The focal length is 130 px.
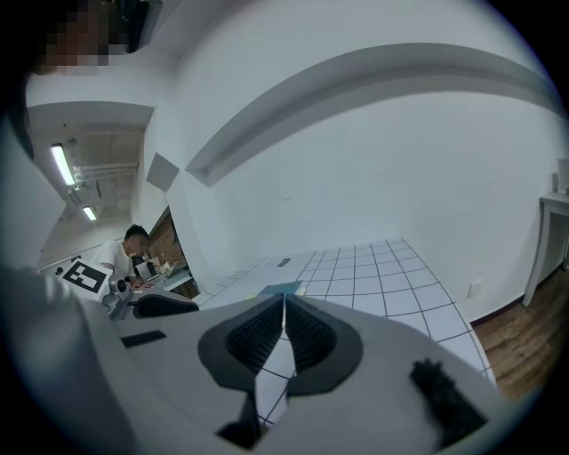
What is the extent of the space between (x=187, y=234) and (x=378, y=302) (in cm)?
107.1

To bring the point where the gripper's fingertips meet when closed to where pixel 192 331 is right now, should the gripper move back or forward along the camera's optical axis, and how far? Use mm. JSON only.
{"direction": "back", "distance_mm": 62}

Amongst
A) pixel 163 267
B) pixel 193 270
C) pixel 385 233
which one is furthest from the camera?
pixel 163 267

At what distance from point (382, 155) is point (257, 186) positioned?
0.594m

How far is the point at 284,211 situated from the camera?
660 mm

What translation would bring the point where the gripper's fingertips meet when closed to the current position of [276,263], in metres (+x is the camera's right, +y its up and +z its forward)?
(-0.037, -0.128, 0.531)

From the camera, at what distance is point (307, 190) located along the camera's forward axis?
0.585m

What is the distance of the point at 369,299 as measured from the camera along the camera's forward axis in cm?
24.4

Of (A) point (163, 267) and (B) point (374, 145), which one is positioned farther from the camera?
(A) point (163, 267)

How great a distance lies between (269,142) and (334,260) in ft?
2.018

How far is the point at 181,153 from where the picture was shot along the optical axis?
711mm

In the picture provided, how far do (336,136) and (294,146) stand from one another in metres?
0.187

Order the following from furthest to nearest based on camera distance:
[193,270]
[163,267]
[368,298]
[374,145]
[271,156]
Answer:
1. [163,267]
2. [193,270]
3. [271,156]
4. [374,145]
5. [368,298]

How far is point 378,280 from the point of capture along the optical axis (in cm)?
28.8

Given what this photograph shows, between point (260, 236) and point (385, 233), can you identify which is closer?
point (385, 233)

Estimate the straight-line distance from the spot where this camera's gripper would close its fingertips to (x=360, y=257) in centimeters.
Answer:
42.8

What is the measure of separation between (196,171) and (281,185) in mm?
653

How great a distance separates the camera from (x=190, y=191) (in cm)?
75.7

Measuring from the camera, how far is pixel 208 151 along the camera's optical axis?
0.664m

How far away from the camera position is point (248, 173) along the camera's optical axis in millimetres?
697

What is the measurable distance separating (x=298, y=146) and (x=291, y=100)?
22.3 cm

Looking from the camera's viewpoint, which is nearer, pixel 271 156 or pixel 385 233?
pixel 385 233

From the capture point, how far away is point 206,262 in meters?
0.773

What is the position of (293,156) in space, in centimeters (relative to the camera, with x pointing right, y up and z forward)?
(3.6, 31.6, 57.0)

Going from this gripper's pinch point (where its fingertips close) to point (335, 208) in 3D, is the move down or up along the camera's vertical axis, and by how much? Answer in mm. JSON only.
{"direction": "up", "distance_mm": 129}

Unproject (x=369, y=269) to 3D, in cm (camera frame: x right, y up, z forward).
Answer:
(24.3, -12.7, 34.5)

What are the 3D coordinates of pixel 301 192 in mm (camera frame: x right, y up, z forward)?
(72, 154, 597)
